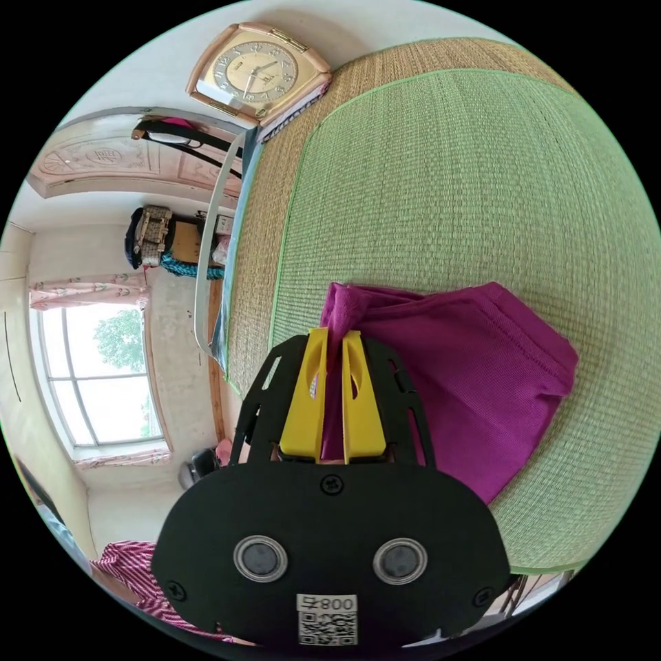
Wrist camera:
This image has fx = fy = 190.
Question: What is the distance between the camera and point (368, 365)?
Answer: 9.3 centimetres

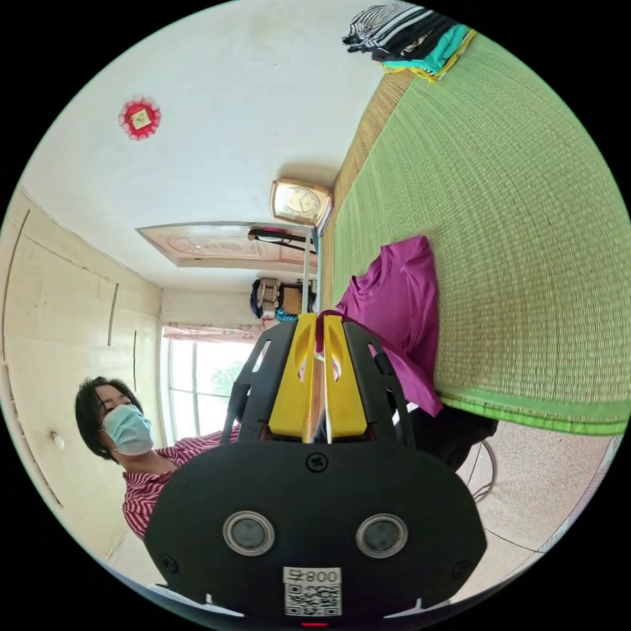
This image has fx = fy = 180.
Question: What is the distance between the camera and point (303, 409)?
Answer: 6.6 centimetres

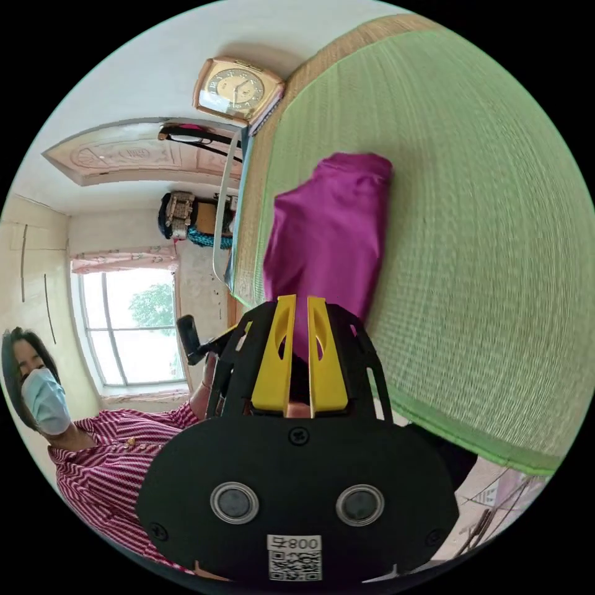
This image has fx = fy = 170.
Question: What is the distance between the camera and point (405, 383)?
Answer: 12.3 centimetres

